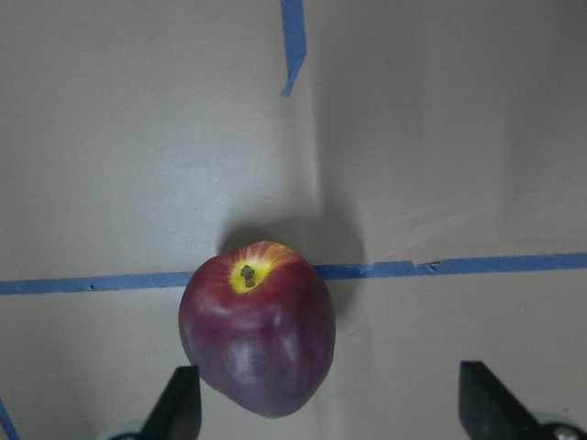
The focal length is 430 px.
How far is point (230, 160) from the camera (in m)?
0.222
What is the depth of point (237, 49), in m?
0.200
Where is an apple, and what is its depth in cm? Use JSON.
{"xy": [258, 312], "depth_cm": 18.3}
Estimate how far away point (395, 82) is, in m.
0.199
